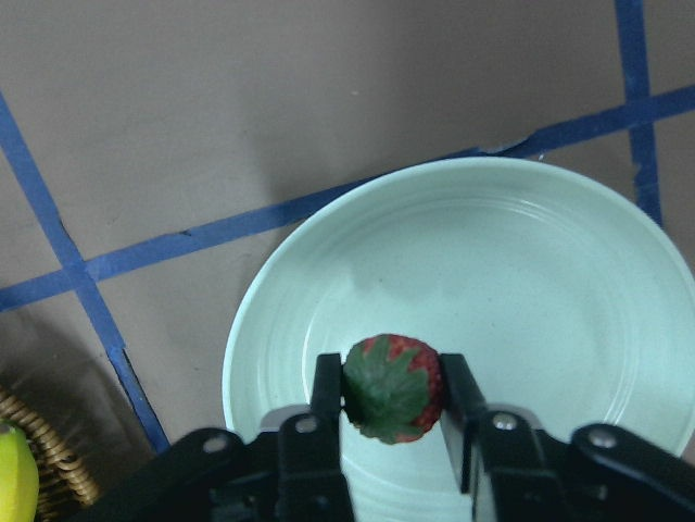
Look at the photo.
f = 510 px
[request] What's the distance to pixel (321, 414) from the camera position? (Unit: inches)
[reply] ~4.6 in
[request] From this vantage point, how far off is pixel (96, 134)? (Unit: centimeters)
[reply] ~19.3 cm
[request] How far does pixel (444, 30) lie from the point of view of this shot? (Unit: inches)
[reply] ~7.3 in
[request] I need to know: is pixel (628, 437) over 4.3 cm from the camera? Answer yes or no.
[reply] Yes
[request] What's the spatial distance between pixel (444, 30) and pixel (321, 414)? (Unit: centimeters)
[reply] ~14.2 cm
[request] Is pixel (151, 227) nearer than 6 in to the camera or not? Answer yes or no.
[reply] No
